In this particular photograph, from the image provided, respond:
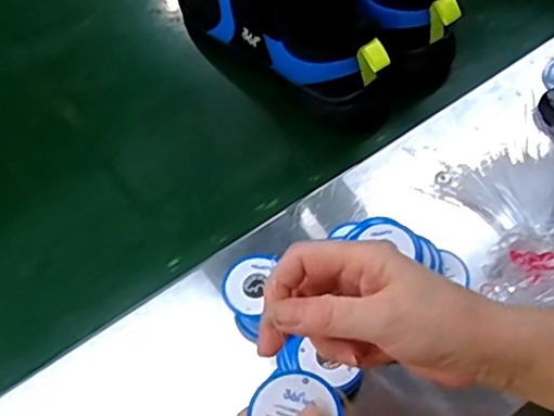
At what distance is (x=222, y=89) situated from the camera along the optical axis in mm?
629

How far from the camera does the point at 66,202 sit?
59.5 centimetres

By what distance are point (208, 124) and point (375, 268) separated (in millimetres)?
330

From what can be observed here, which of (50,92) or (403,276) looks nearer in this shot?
(403,276)

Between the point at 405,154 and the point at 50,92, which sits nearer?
the point at 405,154

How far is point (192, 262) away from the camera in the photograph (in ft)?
1.807

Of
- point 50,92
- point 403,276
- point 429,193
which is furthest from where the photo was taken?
point 50,92

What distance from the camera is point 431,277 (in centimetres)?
32.5

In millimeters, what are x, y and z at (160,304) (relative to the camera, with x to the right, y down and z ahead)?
(-86, 74, 507)

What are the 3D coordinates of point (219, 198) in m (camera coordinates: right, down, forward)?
(-0.047, -0.008, 0.580)

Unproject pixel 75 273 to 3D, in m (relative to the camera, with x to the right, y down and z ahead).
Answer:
(-0.163, 0.054, 0.560)

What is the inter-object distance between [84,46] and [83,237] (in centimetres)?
22.1

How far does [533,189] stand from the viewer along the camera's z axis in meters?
0.508

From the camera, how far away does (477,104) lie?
1.859 feet

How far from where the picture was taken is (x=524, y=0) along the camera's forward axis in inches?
27.00

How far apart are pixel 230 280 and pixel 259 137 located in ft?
0.568

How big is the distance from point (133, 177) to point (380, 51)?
0.249 m

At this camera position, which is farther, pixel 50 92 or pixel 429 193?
pixel 50 92

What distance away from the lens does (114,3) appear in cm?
70.5

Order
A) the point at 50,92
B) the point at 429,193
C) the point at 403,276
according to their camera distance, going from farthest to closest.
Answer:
the point at 50,92, the point at 429,193, the point at 403,276

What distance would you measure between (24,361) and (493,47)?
1.733 ft

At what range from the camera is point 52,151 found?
0.625 metres
